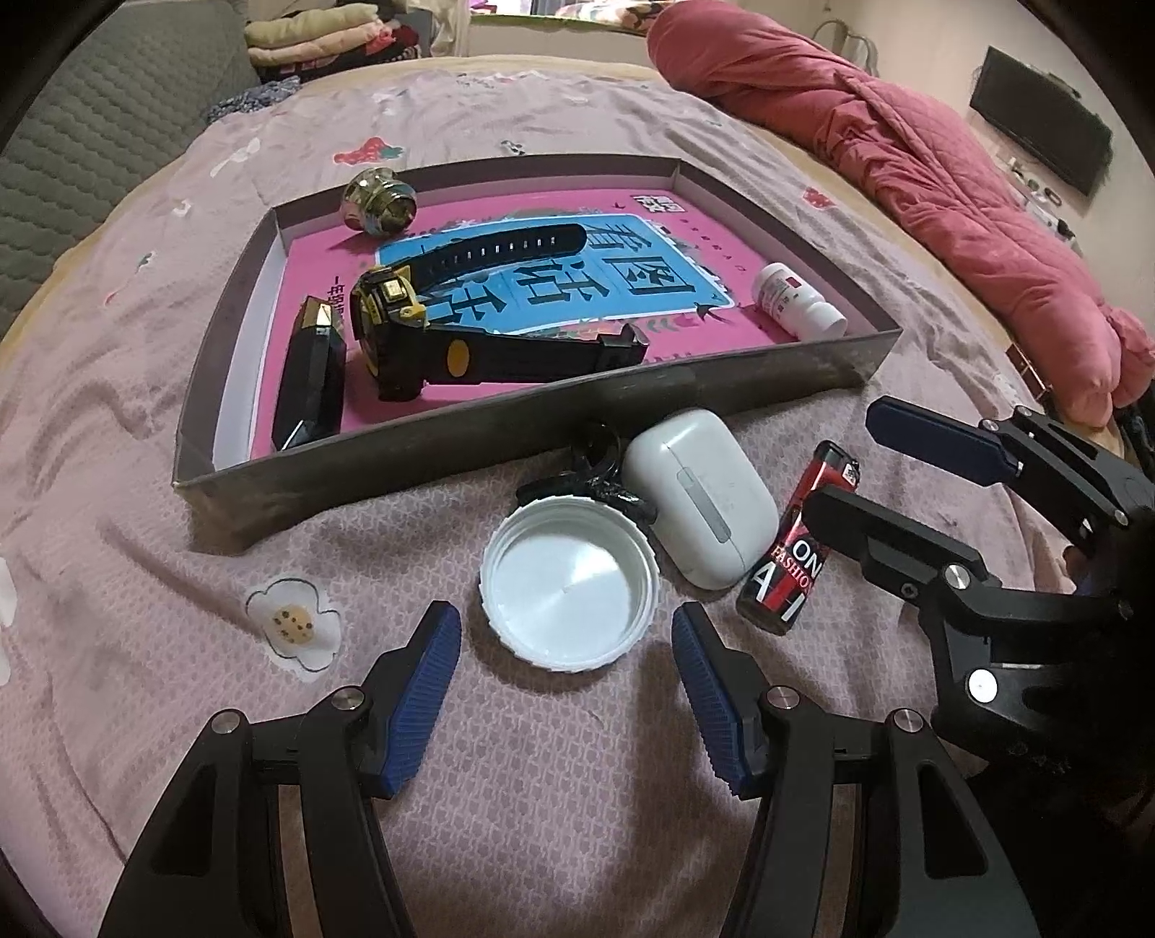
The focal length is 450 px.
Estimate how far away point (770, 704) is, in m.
0.073
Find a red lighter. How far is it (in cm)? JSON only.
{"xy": [798, 553], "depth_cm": 14.4}
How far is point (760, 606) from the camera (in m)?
0.137
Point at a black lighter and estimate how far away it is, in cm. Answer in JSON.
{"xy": [311, 376], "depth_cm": 12.6}
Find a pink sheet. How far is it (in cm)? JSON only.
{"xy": [542, 794], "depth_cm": 9.7}
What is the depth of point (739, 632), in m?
0.137
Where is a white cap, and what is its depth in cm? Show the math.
Location: (567, 589)
Edges: (479, 577), (658, 592)
Apparent span = sqrt((658 - 479)^2 + (592 - 577)^2) = 180 px
Physical span: about 5.1 cm
Distance from the camera = focal length * physical span / apparent span = 450 * 5.1 / 180 = 12.8 cm
